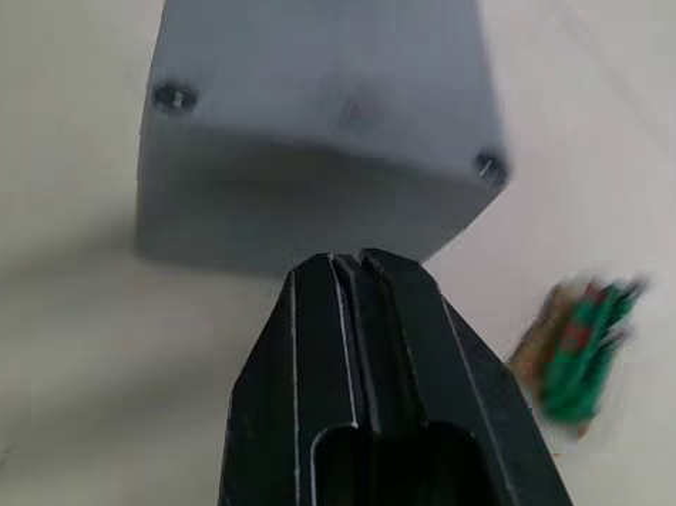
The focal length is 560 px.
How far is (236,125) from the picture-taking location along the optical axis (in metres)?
0.099

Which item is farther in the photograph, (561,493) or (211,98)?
(211,98)

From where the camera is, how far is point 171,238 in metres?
0.119

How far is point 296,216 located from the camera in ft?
0.394

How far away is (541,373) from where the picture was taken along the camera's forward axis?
14.4 cm

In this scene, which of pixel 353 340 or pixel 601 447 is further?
pixel 601 447

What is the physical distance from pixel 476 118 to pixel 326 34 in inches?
1.38

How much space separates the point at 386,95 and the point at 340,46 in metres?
0.015

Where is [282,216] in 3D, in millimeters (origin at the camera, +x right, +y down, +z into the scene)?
(-12, -8, 120)

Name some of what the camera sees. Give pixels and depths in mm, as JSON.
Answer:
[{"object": "box wall", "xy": [305, 201], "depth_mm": 115}]

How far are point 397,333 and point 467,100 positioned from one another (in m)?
0.068

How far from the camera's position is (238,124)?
3.89 inches

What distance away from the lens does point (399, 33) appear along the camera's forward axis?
12.3 cm

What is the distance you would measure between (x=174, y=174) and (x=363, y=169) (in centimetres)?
3.6

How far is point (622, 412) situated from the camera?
0.475 ft

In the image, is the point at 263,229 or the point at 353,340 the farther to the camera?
the point at 263,229

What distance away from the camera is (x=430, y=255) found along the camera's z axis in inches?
5.34

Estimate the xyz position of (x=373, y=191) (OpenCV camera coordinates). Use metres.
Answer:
(0.007, -0.012, 0.111)
